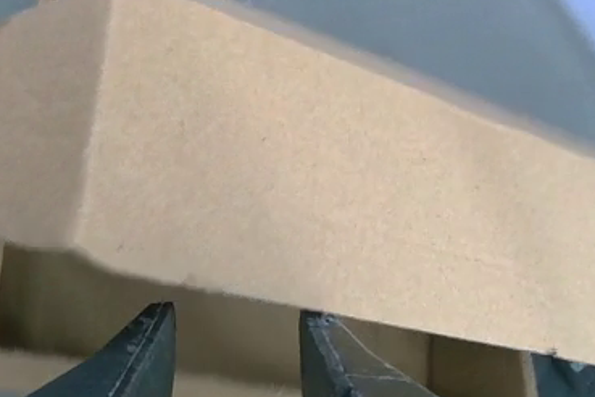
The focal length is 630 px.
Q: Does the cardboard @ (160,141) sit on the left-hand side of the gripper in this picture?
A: yes
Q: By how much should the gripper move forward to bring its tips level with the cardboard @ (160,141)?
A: 0.011 meters
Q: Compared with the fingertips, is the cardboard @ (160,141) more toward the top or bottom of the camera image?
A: top
